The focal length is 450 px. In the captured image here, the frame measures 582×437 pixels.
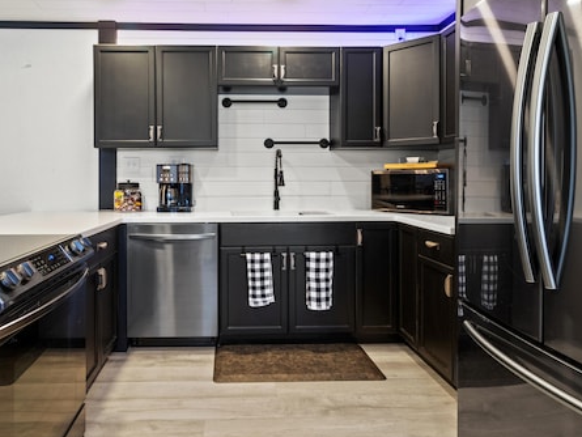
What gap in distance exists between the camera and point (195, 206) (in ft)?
11.9

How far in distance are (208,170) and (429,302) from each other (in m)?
1.92

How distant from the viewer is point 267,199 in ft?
12.2

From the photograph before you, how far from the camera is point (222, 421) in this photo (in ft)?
6.98

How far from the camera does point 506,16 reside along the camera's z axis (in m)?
1.41

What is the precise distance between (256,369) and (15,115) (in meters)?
2.71

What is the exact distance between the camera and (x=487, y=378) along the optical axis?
1555mm

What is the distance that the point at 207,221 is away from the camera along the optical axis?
118 inches

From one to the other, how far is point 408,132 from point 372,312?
132 cm

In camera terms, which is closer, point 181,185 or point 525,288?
point 525,288

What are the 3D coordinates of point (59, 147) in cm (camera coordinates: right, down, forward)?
(-186, -57, 342)

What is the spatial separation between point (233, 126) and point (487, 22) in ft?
7.83

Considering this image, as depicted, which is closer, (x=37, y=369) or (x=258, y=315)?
(x=37, y=369)

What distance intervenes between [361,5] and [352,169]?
1241 mm

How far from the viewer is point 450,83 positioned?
3.15 m

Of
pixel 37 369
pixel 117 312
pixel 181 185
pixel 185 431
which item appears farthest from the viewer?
pixel 181 185

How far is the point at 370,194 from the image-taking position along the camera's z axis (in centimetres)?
384

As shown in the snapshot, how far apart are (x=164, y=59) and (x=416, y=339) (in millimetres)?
2592

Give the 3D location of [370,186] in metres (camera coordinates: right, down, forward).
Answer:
(0.65, -0.27, 3.84)

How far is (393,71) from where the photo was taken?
11.3 ft

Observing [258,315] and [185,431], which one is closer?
[185,431]

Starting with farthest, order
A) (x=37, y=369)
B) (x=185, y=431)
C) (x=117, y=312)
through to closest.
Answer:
(x=117, y=312) > (x=185, y=431) > (x=37, y=369)

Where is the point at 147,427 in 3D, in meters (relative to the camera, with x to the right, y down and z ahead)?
(-0.67, 0.96, 2.04)
